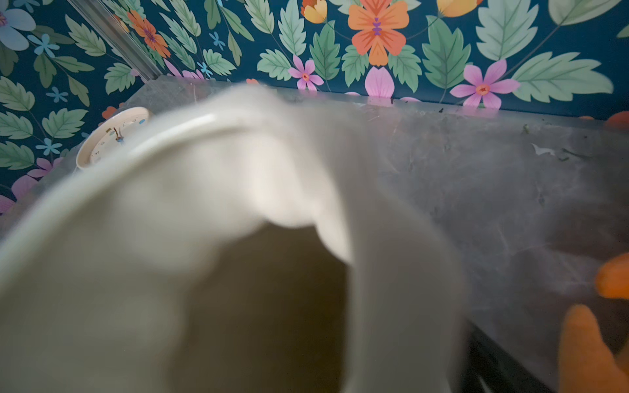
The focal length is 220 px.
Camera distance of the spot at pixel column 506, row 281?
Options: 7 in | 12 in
7 in
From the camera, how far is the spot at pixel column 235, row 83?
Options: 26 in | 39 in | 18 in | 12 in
18 in
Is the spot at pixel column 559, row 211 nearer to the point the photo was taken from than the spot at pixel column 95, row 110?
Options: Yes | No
Yes
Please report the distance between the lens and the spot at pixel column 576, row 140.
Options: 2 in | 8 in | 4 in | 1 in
8 in
